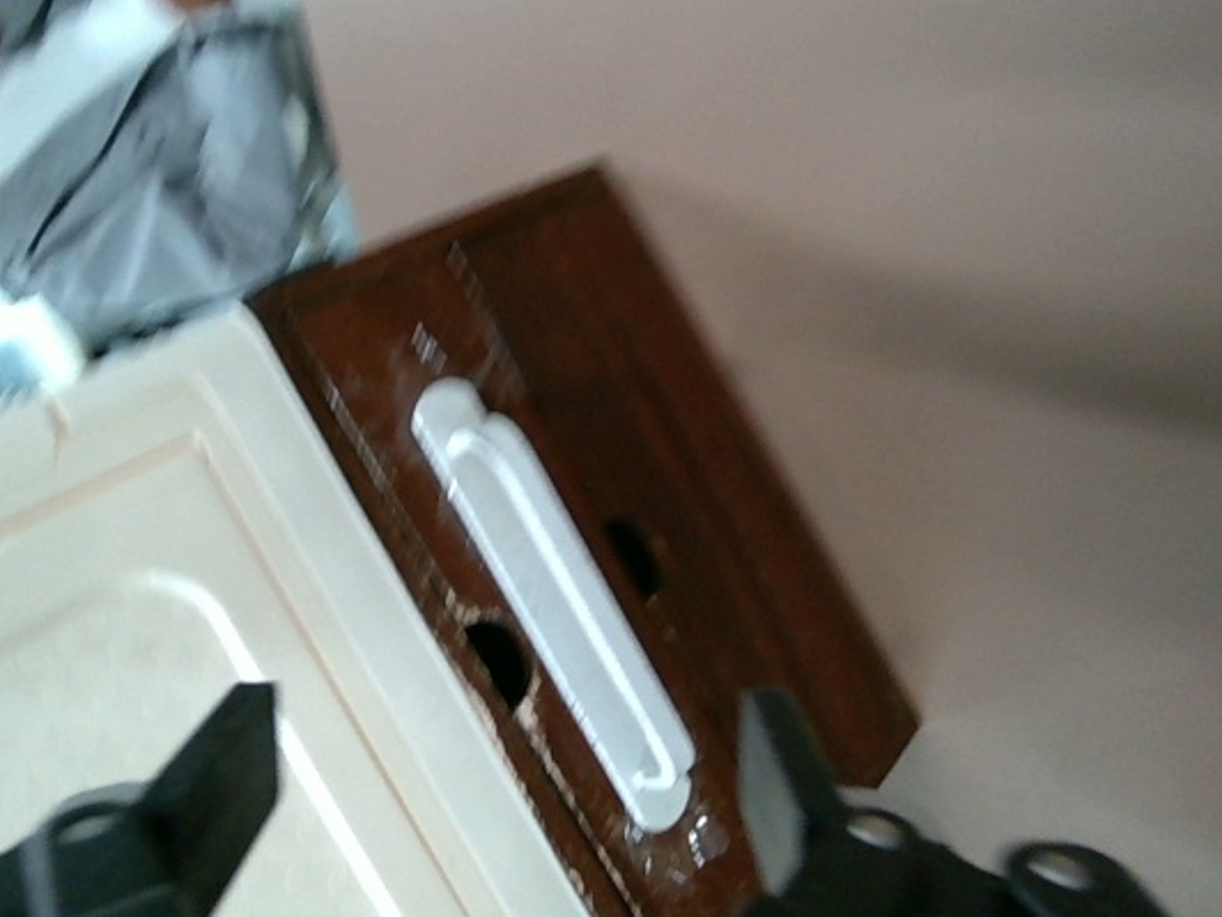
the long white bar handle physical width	4 cm.
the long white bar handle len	21 cm.
